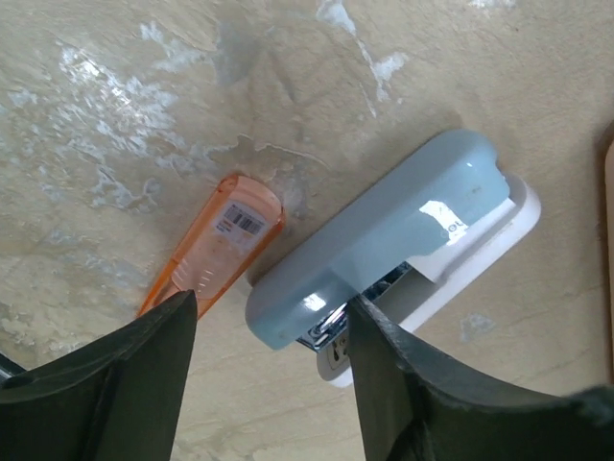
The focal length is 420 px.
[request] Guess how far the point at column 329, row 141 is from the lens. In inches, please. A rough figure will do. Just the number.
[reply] 6
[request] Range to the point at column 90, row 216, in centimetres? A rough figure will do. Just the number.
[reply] 15
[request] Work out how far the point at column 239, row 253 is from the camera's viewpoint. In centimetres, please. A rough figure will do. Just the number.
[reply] 15
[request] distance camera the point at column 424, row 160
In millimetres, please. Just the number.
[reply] 140
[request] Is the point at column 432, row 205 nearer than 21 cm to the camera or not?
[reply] yes
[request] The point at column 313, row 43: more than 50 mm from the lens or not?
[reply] yes
